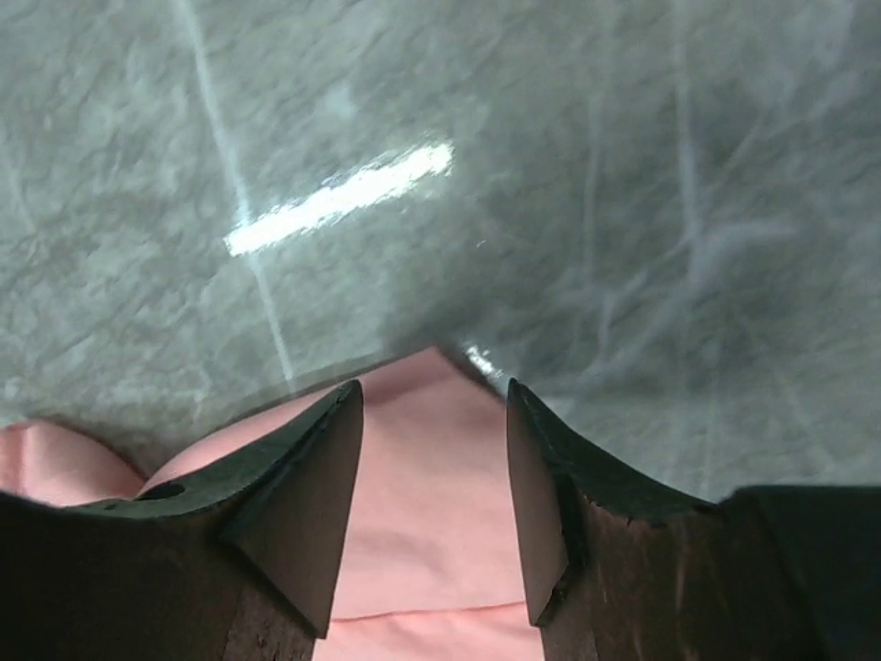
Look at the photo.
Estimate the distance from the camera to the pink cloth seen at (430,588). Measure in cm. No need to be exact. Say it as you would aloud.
twenty centimetres

